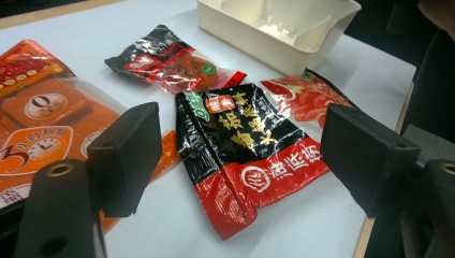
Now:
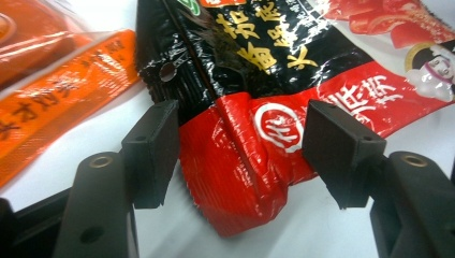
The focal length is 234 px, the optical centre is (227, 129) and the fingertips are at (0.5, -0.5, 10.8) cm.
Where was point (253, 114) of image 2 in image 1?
[240, 173]
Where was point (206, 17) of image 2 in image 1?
[213, 120]
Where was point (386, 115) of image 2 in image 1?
[314, 168]
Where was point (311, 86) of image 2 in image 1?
[274, 154]
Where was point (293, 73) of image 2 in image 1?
[263, 147]
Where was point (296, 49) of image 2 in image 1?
[265, 132]
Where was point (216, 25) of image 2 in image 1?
[218, 123]
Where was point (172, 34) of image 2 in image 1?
[196, 134]
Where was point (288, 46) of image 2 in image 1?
[260, 131]
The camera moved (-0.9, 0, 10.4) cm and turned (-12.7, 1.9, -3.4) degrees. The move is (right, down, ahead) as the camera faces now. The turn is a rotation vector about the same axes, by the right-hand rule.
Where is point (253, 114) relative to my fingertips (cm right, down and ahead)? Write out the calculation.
Match in image 1: (240, 173)
Lens distortion: small
Without the rotation = (240, 173) rotated by (12.7, -1.9, 3.4) degrees = (231, 121)
Parallax in x = 231 - 253 = -22 px
Pixels from centre = 231 - 227 = 4 px
Depth = (focal length × move right - pixels from centre × move ahead) / parallax = (234 × (-0.9) - 4 × 10.4) / (-22) = (-210.6 - 41.6) / (-22) = -252.2 / (-22) = 11.5 cm
Right of the camera = (x - centre x) × depth / focal length = (253 - 227) × 11.5 / 234 = 1.3 cm
Down from the camera = (y - centre y) × depth / focal length = (114 - 129) × 11.5 / 234 = -0.7 cm
From the fingertips = (right, down, depth) - fingertips = (1.3, -0.7, 11.5) - (0.5, -0.5, 10.8) = (0.8, -0.2, 0.7) cm
Between the fingers? maybe
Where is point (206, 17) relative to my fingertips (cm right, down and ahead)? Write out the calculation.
Match in image 1: (213, 120)
Lens distortion: small
Without the rotation = (213, 120) rotated by (12.7, -1.9, 3.4) degrees = (207, 66)
Parallax in y = 66 - 17 = 49 px
Pixels from centre = 66 - 129 = -63 px
Depth = (focal length × move down - pixels from centre × move ahead) / parallax = (234 × 0 - (-63) × 10.4) / 49 = (0 - (-655.2)) / 49 = 655.2 / 49 = 13.4 cm
Right of the camera = (x - centre x) × depth / focal length = (206 - 227) × 13.4 / 234 = -1.2 cm
Down from the camera = (y - centre y) × depth / focal length = (17 - 129) × 13.4 / 234 = -6.4 cm
From the fingertips = (right, down, depth) - fingertips = (-1.2, -6.4, 13.4) - (0.5, -0.5, 10.8) = (-1.7, -5.9, 2.6) cm
Between the fingers? no
